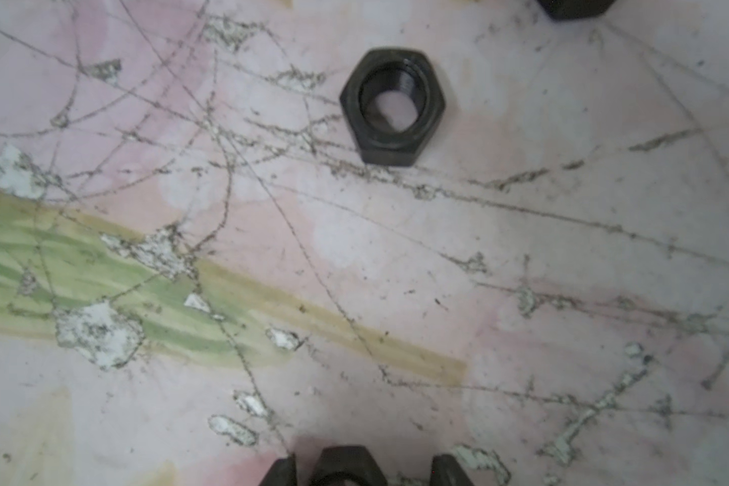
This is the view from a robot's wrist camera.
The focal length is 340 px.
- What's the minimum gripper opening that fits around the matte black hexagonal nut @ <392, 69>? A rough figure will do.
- 2 cm
